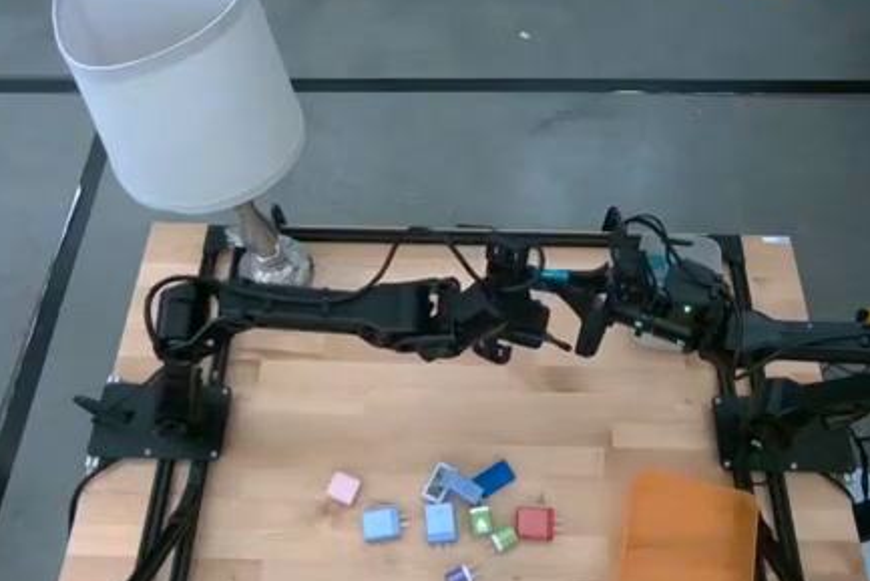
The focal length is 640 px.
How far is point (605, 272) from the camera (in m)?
0.881
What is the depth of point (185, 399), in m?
0.891
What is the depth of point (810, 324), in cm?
76.2
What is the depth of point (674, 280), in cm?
76.5
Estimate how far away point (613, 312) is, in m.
0.854
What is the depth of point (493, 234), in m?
0.798
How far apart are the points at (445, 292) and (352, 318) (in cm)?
11.0
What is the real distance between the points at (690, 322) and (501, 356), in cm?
24.5
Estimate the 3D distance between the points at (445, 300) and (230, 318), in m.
0.233
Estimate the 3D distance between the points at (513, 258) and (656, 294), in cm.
20.5
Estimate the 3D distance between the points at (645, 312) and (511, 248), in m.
0.201
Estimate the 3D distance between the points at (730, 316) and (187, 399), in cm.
73.8
